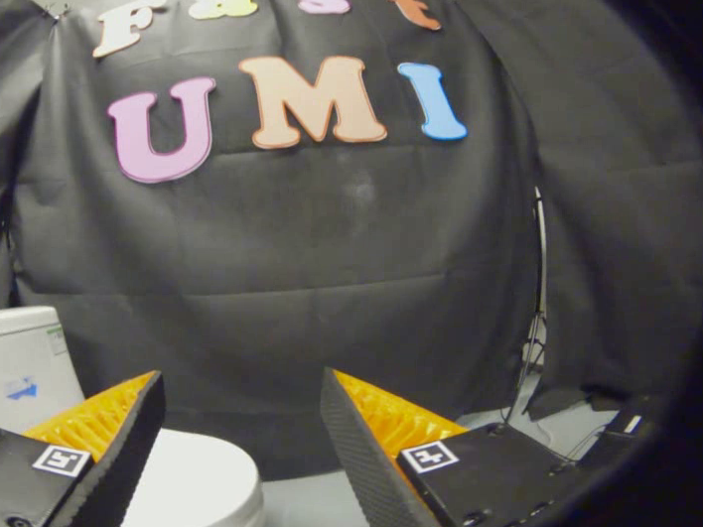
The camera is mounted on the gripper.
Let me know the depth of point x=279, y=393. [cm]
71.7 cm

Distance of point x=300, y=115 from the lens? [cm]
70.8 cm

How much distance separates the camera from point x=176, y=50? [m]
0.622 m

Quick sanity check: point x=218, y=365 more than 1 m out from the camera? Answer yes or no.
no

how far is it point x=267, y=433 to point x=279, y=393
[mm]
145 mm

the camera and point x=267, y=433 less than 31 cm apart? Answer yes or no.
no

